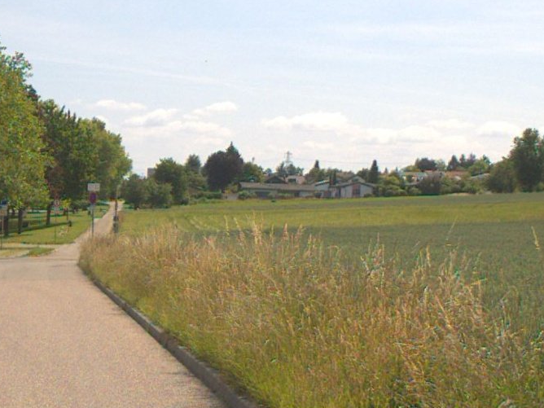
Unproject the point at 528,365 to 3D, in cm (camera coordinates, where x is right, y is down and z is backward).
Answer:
(129, 78, -691)

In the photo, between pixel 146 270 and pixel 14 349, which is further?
pixel 146 270

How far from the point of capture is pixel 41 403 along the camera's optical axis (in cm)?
1136

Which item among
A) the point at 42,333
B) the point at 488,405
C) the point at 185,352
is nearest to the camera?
the point at 488,405

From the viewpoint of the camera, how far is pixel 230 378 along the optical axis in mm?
11919

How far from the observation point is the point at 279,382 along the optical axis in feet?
33.5

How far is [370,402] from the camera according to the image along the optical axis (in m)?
7.66

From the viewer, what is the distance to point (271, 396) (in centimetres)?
1027

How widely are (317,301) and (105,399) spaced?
229 cm

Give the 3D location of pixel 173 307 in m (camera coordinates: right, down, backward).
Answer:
(-1.48, 1.48, -19.68)

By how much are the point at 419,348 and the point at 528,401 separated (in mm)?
571

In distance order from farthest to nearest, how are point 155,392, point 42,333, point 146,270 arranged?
point 146,270
point 42,333
point 155,392

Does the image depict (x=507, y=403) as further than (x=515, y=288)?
No

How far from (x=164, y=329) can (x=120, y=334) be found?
1.07m

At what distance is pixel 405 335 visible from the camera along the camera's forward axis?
8.04m

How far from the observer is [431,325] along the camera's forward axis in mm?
7613

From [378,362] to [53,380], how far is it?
5774 millimetres

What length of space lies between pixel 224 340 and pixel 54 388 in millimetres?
1702

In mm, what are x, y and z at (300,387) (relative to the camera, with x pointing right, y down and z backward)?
(192, 1217, -9275)

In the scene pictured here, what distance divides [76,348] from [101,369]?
9.09ft

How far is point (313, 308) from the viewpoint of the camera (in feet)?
32.0

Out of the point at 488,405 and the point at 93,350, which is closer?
the point at 488,405

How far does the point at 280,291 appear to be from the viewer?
1111cm
